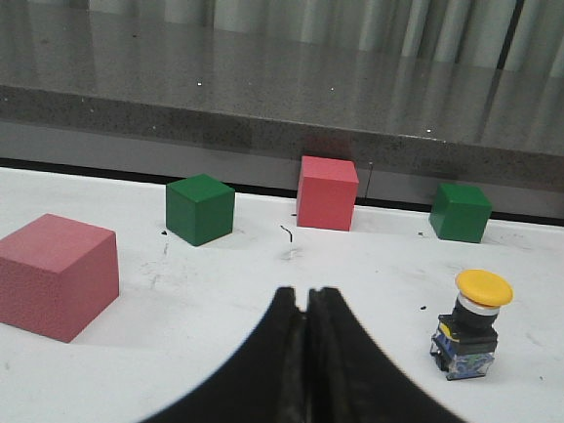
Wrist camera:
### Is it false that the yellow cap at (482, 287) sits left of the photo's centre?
yes

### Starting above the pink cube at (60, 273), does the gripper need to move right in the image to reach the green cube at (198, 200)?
yes

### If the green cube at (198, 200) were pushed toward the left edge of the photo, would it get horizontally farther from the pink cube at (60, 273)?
no

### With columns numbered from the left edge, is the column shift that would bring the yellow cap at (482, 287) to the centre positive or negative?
negative

